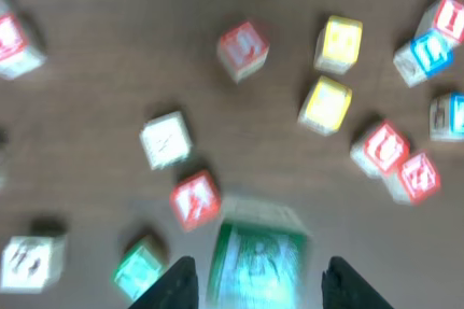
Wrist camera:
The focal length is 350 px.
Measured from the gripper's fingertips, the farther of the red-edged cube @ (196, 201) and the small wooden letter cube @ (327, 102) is the small wooden letter cube.
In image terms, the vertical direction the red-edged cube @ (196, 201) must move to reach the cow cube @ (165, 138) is up.
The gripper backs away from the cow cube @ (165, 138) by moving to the right.
